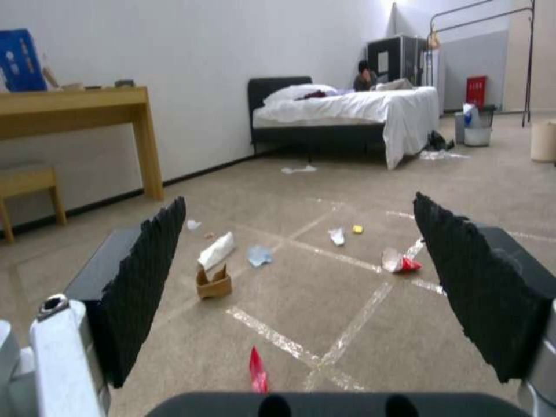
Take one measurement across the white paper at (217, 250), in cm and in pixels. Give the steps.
True size ≈ 22.0 cm
Opposite edges: (201, 264), (233, 238)
Size in the image = √((233 - 201)² + (264 - 238)²) = 41 px
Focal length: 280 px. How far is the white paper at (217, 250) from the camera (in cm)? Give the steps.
Depth = focal length · true size / size in the image = 280 · 22.0 / 41 = 150.2 cm
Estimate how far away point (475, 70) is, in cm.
567.2
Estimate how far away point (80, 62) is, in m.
2.399
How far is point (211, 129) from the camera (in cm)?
338.4
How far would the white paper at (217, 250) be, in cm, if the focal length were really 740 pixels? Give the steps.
Depth = focal length · true size / size in the image = 740 · 22.0 / 41 = 397.1 cm
